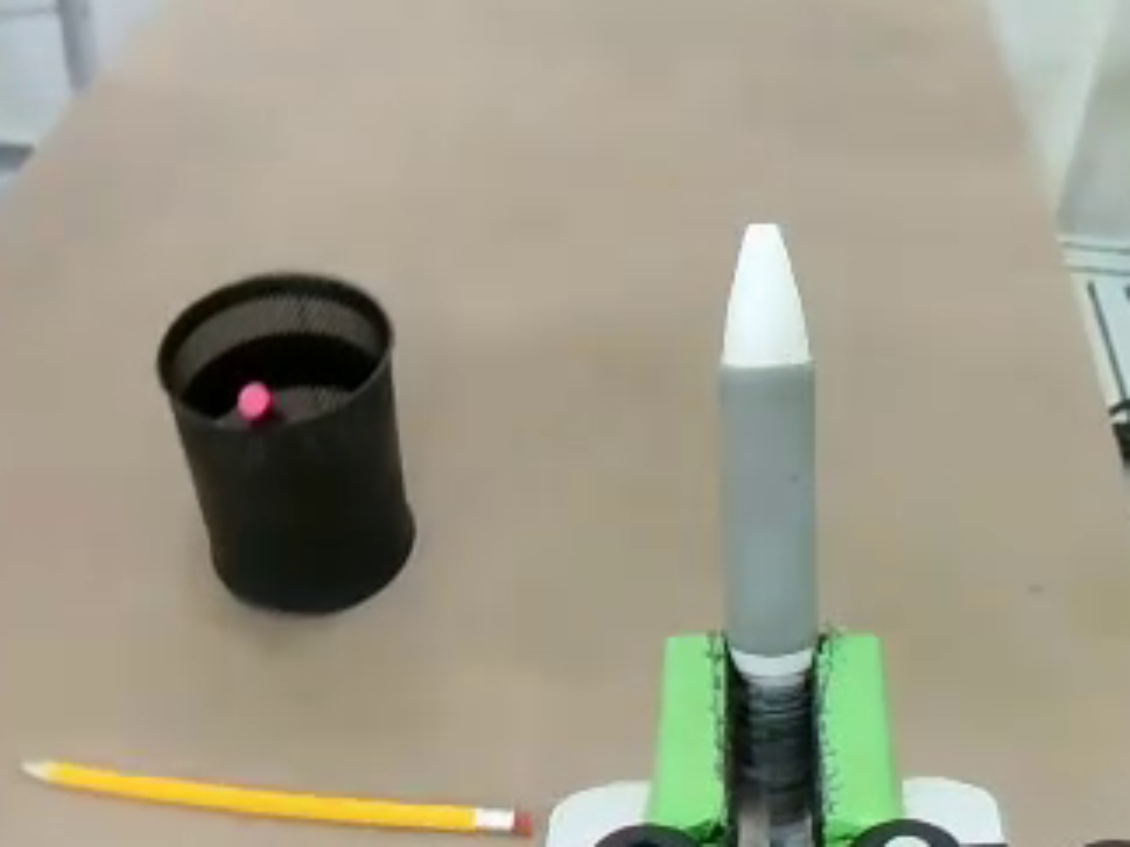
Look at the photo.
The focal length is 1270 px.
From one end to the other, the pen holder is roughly 12.1cm.
